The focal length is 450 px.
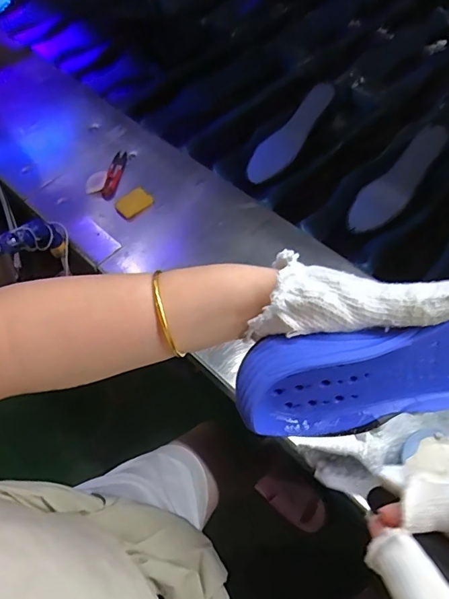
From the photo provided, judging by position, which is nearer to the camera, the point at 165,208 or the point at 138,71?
the point at 165,208

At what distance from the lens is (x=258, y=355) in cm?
28.7

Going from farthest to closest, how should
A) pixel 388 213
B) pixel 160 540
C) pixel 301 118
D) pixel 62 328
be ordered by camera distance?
1. pixel 301 118
2. pixel 388 213
3. pixel 160 540
4. pixel 62 328

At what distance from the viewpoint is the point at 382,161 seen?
73.6 cm

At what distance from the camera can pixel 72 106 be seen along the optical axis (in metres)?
0.824

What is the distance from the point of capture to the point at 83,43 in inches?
39.75

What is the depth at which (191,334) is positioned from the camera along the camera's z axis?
0.992ft

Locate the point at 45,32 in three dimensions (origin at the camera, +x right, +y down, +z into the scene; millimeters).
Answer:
(-428, -637, 1072)

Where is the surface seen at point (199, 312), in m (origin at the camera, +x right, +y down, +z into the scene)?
(-0.016, 0.009, 0.293)

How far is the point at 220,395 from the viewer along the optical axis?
1.124 m

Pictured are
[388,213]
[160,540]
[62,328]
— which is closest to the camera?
[62,328]

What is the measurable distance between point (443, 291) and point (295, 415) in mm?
127

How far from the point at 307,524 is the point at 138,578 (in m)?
0.913

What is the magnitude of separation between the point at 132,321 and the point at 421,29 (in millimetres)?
1123

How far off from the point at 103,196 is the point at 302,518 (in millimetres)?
854

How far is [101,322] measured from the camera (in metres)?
0.293

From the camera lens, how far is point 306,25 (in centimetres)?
107.4

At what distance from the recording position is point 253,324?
0.291 m

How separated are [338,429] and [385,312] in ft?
0.311

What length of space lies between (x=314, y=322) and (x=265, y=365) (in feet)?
0.133

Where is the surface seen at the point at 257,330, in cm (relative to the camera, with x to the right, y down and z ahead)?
(2.1, 2.0, 29.3)

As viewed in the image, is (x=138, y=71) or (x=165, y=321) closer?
(x=165, y=321)

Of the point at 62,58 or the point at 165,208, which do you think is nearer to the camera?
the point at 165,208
